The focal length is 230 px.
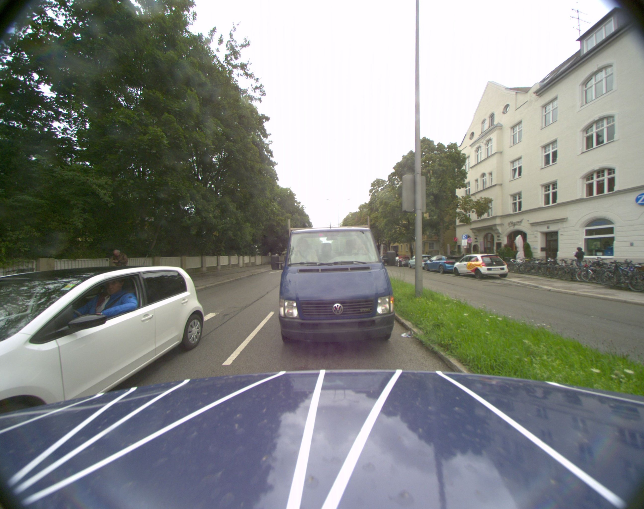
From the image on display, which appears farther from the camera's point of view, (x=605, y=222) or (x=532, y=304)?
(x=605, y=222)

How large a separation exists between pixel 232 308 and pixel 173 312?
4.17 meters

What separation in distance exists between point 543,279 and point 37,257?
2385cm

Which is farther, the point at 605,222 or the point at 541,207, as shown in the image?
the point at 541,207

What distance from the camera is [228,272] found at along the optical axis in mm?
21379

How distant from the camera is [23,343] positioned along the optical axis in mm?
1778

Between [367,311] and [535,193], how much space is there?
26.8 m

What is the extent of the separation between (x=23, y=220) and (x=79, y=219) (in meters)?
1.41

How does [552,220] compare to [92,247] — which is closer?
[92,247]

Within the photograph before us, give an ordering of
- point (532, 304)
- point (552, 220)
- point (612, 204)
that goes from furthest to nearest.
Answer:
point (552, 220) > point (612, 204) > point (532, 304)

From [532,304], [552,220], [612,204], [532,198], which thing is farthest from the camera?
[532,198]

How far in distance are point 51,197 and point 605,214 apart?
99.7 feet

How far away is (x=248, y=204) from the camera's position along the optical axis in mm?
18503

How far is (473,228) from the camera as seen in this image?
28863mm

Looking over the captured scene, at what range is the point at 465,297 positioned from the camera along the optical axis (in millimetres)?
8482

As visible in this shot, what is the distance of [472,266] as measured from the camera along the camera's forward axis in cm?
1473

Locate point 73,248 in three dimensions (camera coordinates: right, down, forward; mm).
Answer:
(-11353, -390, 10262)

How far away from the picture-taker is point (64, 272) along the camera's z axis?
918 centimetres

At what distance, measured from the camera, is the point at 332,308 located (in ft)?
10.6

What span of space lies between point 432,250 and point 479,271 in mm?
29271

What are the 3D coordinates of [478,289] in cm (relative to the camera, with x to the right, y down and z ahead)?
(734, 154, 1069)

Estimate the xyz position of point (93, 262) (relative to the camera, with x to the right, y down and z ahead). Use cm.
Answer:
(-1047, 25, 1030)

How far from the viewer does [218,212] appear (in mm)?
14457
